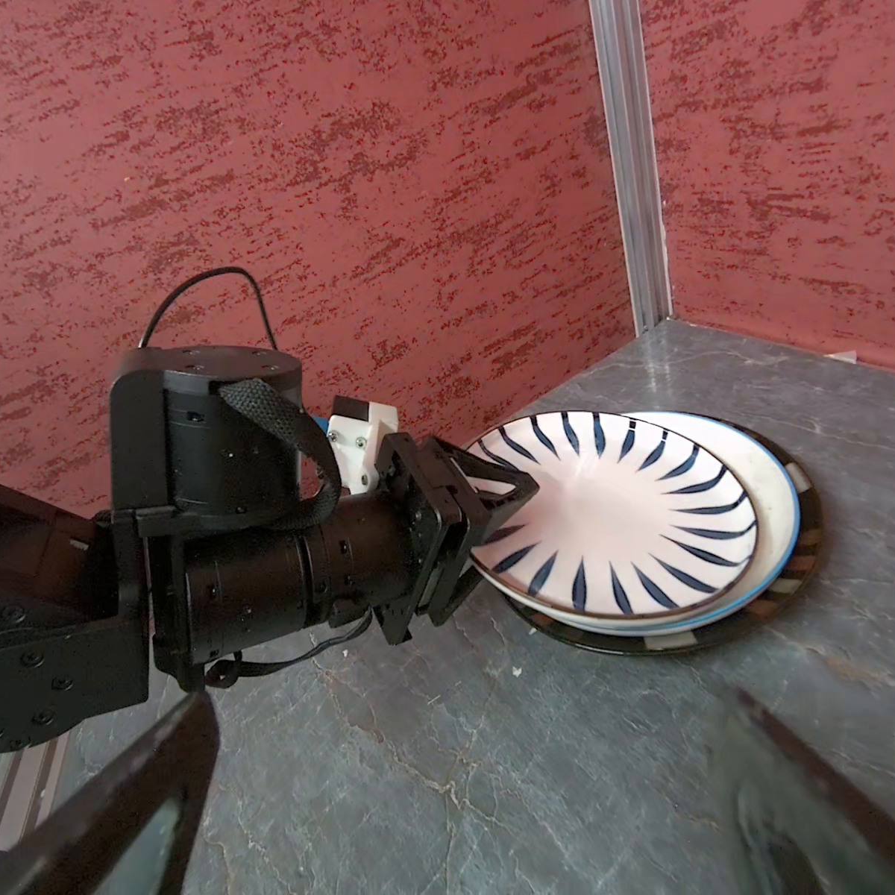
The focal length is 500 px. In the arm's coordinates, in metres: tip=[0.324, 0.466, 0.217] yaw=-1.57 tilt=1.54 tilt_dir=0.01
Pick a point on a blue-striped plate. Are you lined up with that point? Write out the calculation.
Blue-striped plate: pixel (629, 542)
Going straight down, the gripper lands: below the image
Gap right in the image: about 0.073 m
Gap up in the image: about 0.204 m
Image right, in the arm's axes = (cos(yaw), sin(yaw)) = (cos(-1.57), sin(-1.57)) = (0.001, -1.000)
Image up, in the arm's axes = (-sin(yaw), cos(yaw)) = (1.000, 0.001)
Move = gap right * image right + gap up * image up = 0.073 * (0.001, -1.000) + 0.204 * (1.000, 0.001) = (0.204, -0.073) m
Goal = tip + move = (0.324, 0.466) + (0.204, -0.073) = (0.528, 0.393) m
Length of the move = sqrt(0.204^2 + (-0.073)^2) = 0.217 m
Lined up (within 0.02 m)? 0.217 >= 0.02, so no
